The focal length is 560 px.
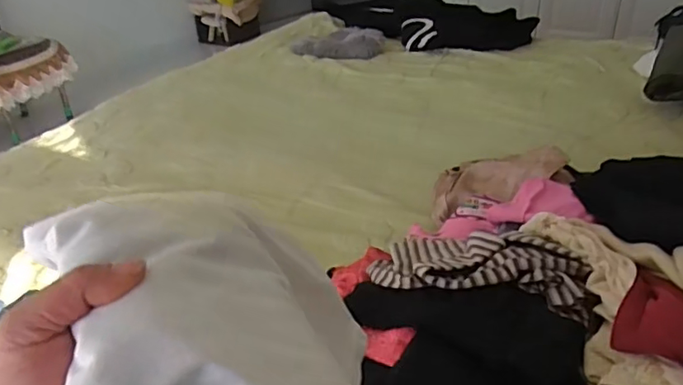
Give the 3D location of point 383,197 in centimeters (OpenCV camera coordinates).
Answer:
(8.1, 1.0, 106.6)

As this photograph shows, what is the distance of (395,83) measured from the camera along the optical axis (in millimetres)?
1582

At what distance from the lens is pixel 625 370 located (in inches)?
19.30

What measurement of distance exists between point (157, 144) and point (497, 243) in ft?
3.065

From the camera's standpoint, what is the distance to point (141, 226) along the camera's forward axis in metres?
0.281

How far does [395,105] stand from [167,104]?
62.5 centimetres

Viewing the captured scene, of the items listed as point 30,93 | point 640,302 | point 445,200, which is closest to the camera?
point 640,302

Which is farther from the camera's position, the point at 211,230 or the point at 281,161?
the point at 281,161

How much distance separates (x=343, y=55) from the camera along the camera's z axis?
175.2cm

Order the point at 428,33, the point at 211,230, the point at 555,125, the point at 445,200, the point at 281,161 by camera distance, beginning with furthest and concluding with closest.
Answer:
1. the point at 428,33
2. the point at 555,125
3. the point at 281,161
4. the point at 445,200
5. the point at 211,230

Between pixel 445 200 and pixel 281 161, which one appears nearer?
pixel 445 200

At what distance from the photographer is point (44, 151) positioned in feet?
4.351

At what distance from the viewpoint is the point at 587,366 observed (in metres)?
0.532

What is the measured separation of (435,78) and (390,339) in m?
1.152

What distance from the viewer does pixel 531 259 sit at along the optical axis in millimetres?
590

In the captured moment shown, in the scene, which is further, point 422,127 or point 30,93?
point 30,93

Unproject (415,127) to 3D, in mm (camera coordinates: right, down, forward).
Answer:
(184, -162, 1391)

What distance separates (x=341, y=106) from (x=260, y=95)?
8.79 inches

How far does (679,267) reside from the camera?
55.2cm

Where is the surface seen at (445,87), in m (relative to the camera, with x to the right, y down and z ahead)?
(0.287, -0.291, 1.544)

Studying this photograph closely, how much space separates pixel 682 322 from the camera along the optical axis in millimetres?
485

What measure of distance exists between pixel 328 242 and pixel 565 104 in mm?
742

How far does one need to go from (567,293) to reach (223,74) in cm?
135.4
